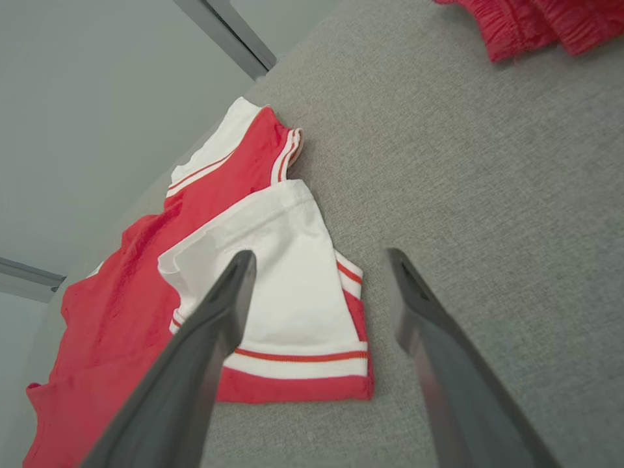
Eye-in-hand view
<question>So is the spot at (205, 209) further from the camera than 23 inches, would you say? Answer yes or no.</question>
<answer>No</answer>
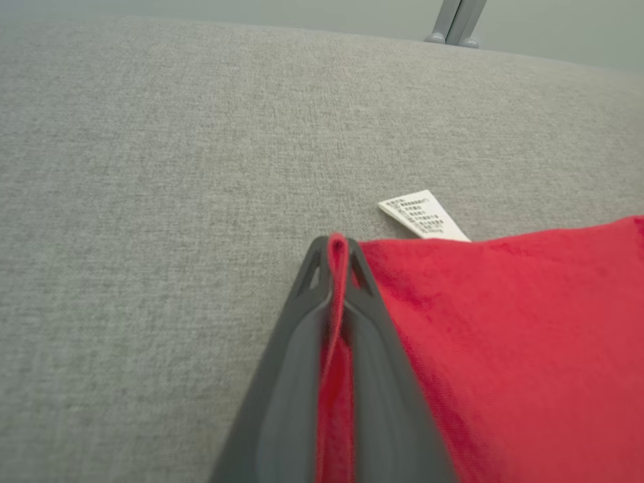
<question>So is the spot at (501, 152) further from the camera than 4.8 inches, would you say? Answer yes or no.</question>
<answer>Yes</answer>
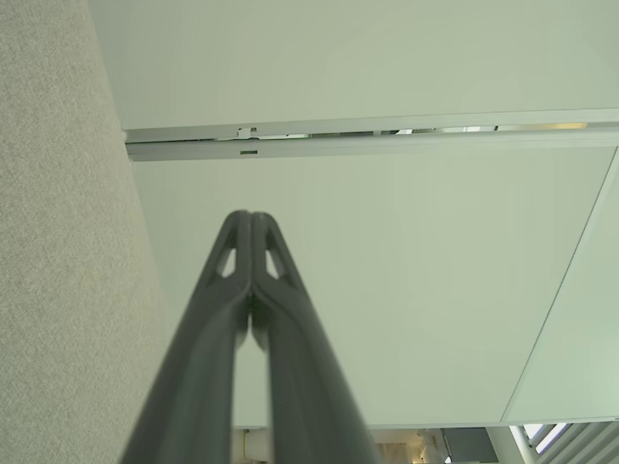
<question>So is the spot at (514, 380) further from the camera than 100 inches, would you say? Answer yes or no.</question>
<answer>No</answer>
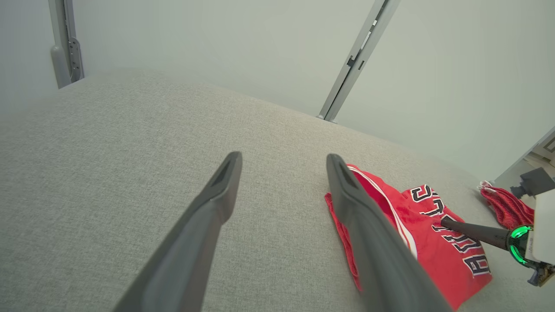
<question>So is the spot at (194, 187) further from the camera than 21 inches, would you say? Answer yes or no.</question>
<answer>No</answer>
